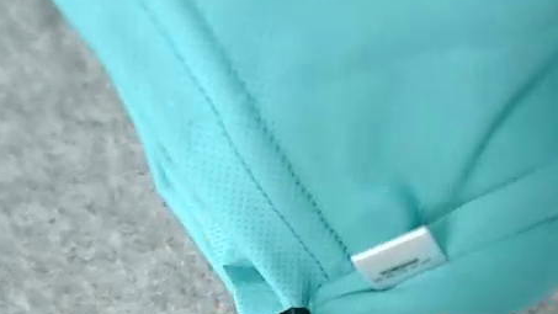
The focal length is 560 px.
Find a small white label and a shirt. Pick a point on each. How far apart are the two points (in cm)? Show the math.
Small white label: at (396, 257), depth ≈ 12.6 cm
Shirt: at (448, 107), depth ≈ 11.4 cm
Offset across the image ≈ 3.2 cm
Depth offset = 12.6 − 11.4 = 1.2 cm
Straight-line distance = √(offset across the image² + depth offset²) = √(3.2² + 1.2²) = 3.4 cm
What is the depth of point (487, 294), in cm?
13.3
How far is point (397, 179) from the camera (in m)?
0.12
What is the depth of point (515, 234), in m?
0.13
